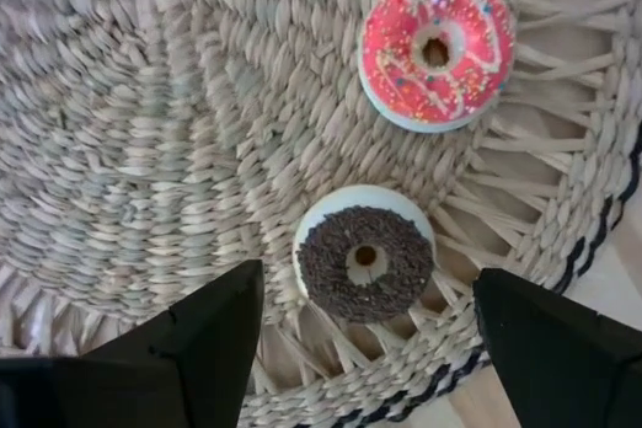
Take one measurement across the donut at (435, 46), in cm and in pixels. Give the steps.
Physical size ≈ 4.7 cm
Edge pixels: (358, 59), (512, 59)
Size in the image = 512 - 358 = 154 px
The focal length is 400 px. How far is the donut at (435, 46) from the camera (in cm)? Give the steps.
Depth = focal length * physical size / size in the image = 400 * 4.7 / 154 = 12.2 cm
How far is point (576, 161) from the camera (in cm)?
13.9
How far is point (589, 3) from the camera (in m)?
0.131
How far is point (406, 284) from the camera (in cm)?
13.2
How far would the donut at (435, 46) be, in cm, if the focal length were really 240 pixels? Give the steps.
Depth = focal length * physical size / size in the image = 240 * 4.7 / 154 = 7.3 cm
